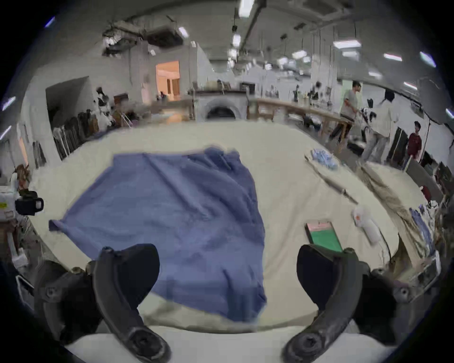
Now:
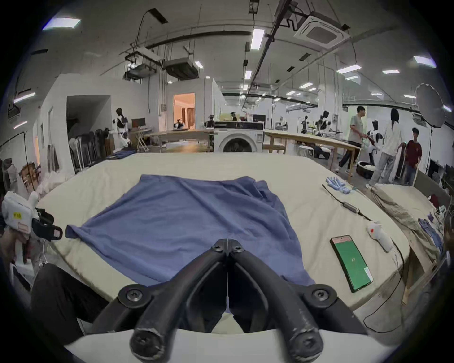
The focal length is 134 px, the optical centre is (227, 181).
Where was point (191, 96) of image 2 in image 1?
[175, 64]
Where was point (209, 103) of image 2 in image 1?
[194, 71]
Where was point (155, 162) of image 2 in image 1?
[130, 138]
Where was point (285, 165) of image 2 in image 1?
[266, 134]
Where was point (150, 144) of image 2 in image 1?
[135, 119]
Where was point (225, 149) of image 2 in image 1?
[209, 118]
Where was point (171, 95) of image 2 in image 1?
[153, 65]
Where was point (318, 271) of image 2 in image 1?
[284, 265]
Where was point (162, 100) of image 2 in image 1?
[145, 72]
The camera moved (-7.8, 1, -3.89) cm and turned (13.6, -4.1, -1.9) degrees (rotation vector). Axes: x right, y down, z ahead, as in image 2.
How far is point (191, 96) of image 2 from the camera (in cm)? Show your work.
In image 1: (175, 64)
Lens distortion: too large to triangulate
Depth ≈ 559.3 cm
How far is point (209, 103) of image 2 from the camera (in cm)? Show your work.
In image 1: (194, 71)
Lens distortion: too large to triangulate
Depth ≈ 557.8 cm
